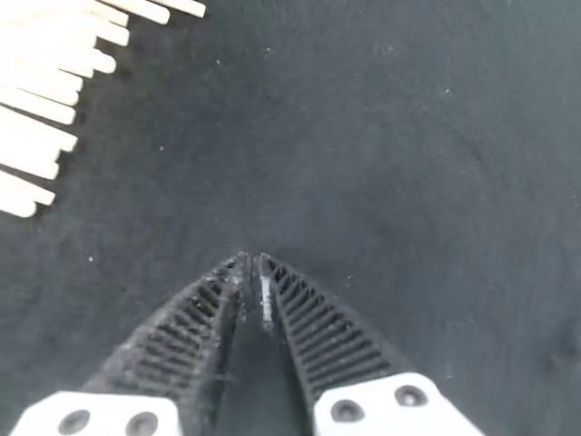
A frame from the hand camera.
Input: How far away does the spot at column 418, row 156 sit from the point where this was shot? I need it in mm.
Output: 189
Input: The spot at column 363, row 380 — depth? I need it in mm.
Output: 84
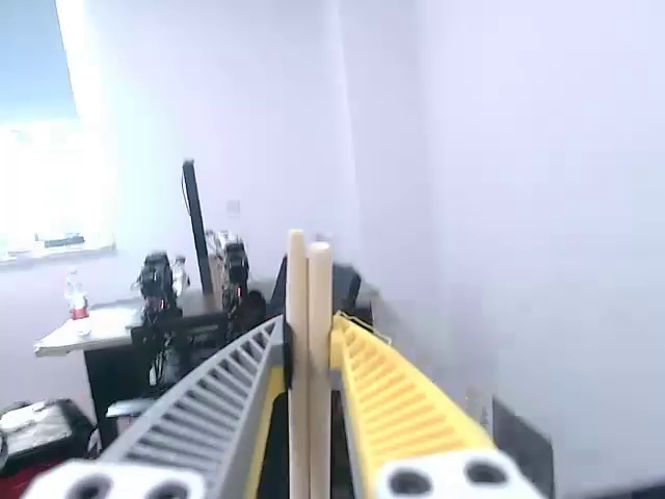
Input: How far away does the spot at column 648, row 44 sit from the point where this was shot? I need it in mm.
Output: 783
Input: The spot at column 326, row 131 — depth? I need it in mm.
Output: 1805
